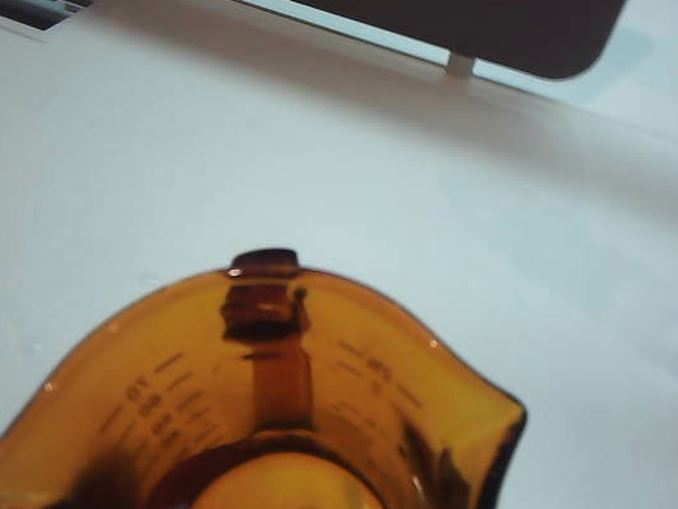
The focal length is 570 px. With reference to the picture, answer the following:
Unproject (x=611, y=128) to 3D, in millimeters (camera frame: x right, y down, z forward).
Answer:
(224, -104, 475)

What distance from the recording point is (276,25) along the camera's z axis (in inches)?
20.45

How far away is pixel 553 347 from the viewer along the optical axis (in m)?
0.32

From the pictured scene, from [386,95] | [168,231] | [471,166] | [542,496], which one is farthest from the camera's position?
[386,95]

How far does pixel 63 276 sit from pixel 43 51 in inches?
9.28

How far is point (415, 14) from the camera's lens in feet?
1.52

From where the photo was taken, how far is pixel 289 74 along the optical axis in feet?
1.54

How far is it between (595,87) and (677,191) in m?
0.13

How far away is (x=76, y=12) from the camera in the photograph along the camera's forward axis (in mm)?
493

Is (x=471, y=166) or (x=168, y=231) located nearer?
(x=168, y=231)

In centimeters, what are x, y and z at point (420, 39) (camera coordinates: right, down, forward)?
(6.8, -18.0, 47.9)

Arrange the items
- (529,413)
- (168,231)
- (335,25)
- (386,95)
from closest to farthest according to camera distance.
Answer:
(529,413)
(168,231)
(386,95)
(335,25)

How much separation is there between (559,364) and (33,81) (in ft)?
1.33

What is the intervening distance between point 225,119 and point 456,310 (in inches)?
8.60

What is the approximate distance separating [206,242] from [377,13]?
262 millimetres

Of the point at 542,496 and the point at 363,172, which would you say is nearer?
the point at 542,496

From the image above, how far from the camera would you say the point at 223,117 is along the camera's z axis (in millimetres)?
422

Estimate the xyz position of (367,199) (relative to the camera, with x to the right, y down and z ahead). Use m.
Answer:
(0.019, -0.037, 0.383)

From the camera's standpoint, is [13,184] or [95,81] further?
[95,81]

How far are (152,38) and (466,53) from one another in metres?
0.26

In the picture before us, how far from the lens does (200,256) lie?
333mm

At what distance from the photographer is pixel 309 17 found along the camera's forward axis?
1.769 feet

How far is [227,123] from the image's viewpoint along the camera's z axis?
0.42m
